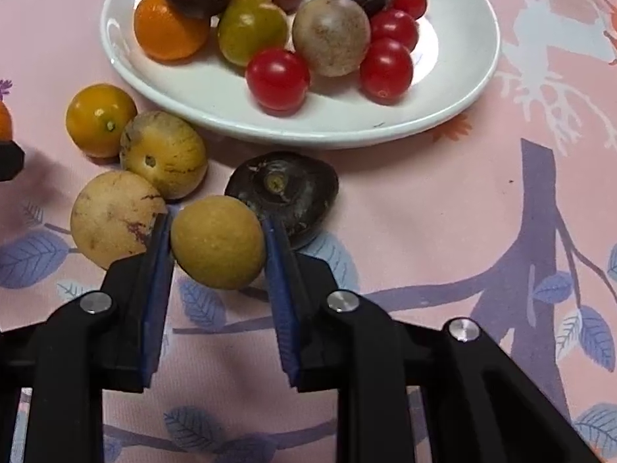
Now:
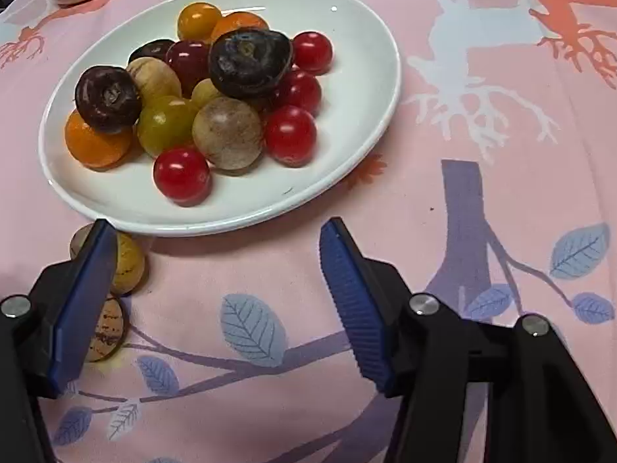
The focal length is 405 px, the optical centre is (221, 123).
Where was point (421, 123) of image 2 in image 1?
[504, 98]
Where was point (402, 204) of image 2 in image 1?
[484, 168]
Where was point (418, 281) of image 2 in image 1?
[494, 251]
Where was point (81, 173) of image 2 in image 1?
[144, 61]
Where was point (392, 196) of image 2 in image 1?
[475, 158]
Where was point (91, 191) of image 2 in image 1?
[156, 80]
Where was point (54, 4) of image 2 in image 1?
out of view
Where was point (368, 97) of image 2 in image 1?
[461, 56]
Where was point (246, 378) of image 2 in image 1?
hidden
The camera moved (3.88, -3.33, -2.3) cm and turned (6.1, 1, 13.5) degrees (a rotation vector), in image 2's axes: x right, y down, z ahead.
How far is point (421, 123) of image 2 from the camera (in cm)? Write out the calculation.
Same point in image 1: (504, 98)
Lens distortion: too large to triangulate
Estimated depth: about 23.3 cm
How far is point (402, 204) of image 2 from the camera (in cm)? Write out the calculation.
Same point in image 1: (484, 168)
Lens distortion: too large to triangulate
Estimated depth: about 19.9 cm
